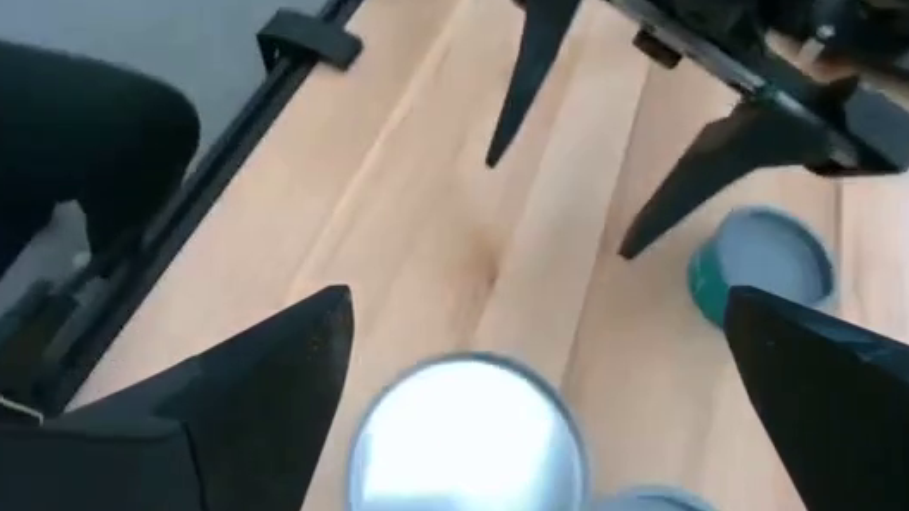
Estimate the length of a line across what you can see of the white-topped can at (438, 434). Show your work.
Physical span ≈ 6.2 cm
Endpoints: (355, 434), (579, 434)
Span in the image = 579 - 355 = 224 px
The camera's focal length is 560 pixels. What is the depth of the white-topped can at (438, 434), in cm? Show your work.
Distance = focal length × physical span / span in the image = 560 × 6.2 / 224 = 15.5 cm
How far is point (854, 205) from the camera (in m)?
0.34
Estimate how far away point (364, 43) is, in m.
0.35
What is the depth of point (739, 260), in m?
0.28
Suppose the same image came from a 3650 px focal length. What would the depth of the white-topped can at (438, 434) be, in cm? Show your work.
Distance = focal length × physical span / span in the image = 3650 × 6.2 / 224 = 101.0 cm
